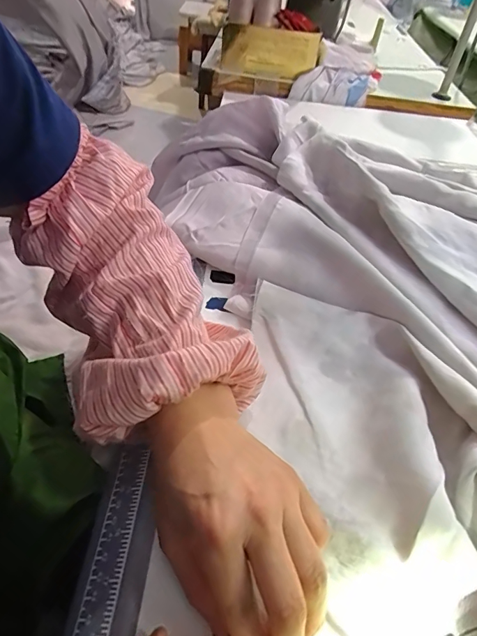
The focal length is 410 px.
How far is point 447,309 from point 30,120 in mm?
349

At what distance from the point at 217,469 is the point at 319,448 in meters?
0.101

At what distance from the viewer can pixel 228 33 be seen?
776mm

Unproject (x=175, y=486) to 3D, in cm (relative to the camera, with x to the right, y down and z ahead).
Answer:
(-3.3, 8.7, 21.3)

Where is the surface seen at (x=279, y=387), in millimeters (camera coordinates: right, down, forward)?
(32, 54, 317)

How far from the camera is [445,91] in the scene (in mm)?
822

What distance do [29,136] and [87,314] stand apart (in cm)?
11.9

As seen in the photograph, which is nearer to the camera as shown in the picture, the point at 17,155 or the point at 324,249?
the point at 17,155

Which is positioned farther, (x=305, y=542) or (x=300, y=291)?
(x=300, y=291)

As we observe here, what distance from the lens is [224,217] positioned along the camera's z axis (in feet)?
1.383

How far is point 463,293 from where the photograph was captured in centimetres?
35.4

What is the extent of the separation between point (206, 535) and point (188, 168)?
46.9 centimetres

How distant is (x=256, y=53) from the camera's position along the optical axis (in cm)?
77.3

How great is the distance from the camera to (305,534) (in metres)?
0.208

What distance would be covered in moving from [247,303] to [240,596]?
9.01 inches

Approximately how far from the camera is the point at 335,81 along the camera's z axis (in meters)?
0.788

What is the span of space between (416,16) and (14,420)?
2.155 metres

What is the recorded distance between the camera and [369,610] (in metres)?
0.222

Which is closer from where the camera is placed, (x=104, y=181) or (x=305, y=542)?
(x=305, y=542)

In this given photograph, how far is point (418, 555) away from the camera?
22.7 cm

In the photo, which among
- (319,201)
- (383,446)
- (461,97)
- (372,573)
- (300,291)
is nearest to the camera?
(372,573)

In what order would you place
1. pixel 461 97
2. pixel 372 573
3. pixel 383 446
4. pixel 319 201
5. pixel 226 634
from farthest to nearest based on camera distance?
1. pixel 461 97
2. pixel 319 201
3. pixel 383 446
4. pixel 372 573
5. pixel 226 634

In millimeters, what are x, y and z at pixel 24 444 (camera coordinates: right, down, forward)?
(-227, 134, 435)
